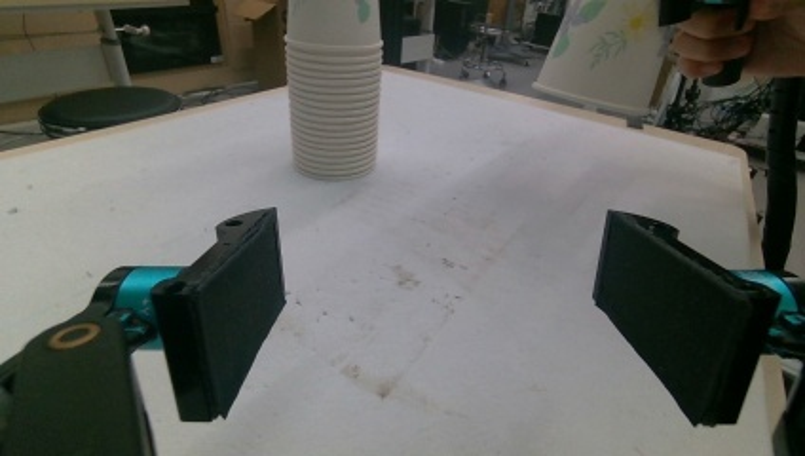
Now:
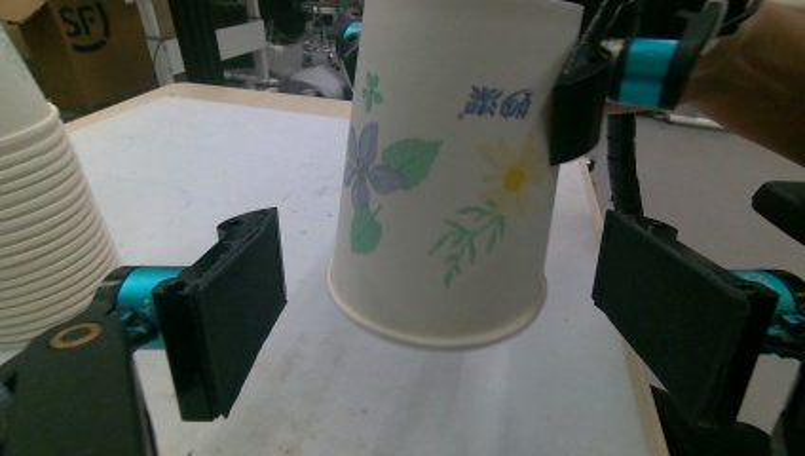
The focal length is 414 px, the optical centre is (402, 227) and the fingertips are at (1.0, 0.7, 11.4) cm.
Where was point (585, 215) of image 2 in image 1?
[735, 191]
